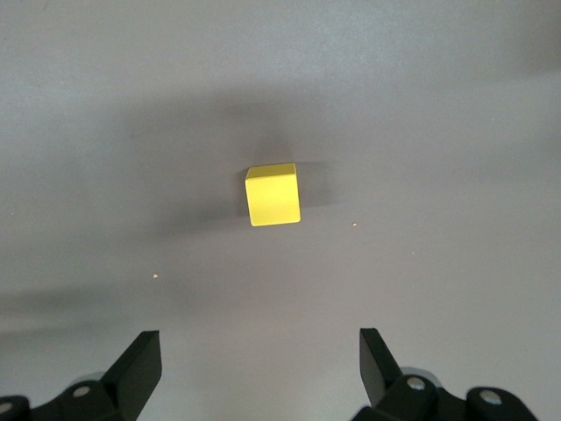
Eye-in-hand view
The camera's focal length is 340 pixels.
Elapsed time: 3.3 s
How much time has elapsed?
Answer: 3.3 seconds have elapsed.
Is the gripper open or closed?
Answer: The gripper is open.
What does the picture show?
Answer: A yellow block sits on a plain grey surface, with two black gripper fingers at the bottom of the view.
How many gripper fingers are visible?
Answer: Two fingers
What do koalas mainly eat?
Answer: Eucalyptus leaves
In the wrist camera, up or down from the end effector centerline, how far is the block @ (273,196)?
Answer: In the gripper frame, the vertical correction needed to align with the block @ (273,196) is 0.056 metres up.
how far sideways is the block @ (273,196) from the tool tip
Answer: Lining my fingers up with the block @ (273,196) takes a sideways move of 0.003 metres right.
